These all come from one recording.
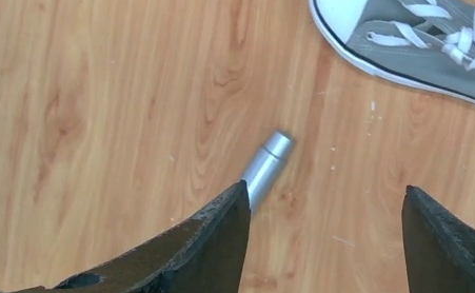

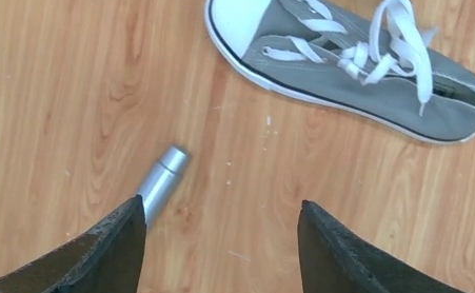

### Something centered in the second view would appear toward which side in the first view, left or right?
Right.

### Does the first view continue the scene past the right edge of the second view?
No.

